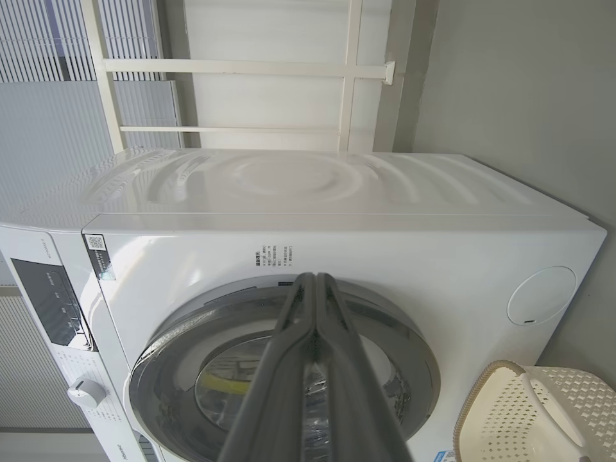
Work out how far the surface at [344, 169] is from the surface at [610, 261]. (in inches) My estimate is 16.4 in.
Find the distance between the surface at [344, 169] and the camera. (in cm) Roughly 58.9 cm from the viewpoint.
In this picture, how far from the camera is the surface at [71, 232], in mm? Depth: 363 mm.
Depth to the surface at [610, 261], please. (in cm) Approximately 40.9 cm.
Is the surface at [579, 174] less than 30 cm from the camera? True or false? False.
